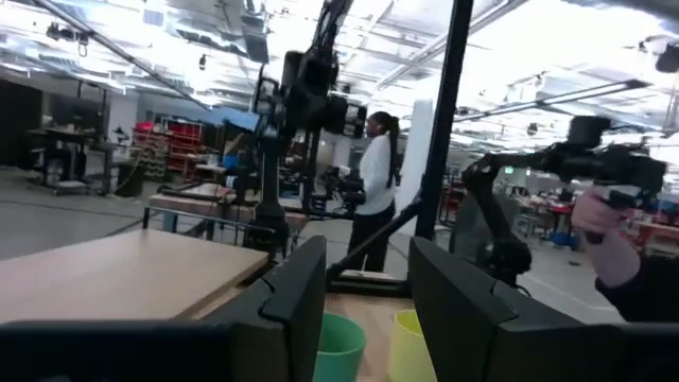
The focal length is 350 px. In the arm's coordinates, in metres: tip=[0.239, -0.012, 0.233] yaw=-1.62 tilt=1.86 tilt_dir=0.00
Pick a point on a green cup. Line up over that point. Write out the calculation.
Green cup: at (343, 334)
Spot straight below the gripper: below the picture
Gap right in the picture ≈ 0.012 m
Gap up in the picture ≈ 0.247 m
Picture right, in the arm's axes = (cos(yaw), sin(yaw)) = (cos(-1.62), sin(-1.62)) = (-0.049, -0.999)
Picture up, in the arm's axes = (-sin(yaw), cos(yaw)) = (0.999, -0.049)
Move = gap right × picture right + gap up × picture up = 0.012 × (-0.049, -0.999) + 0.247 × (0.999, -0.049) = (0.246, -0.024) m
New position = tip + move = (0.239, -0.012) + (0.246, -0.024) = (0.485, -0.036) m
Distance to move = √(0.246² + (-0.024)²) = 0.247 m
Already lined up (within 0.02 m)? 0.247 ≥ 0.02, so no
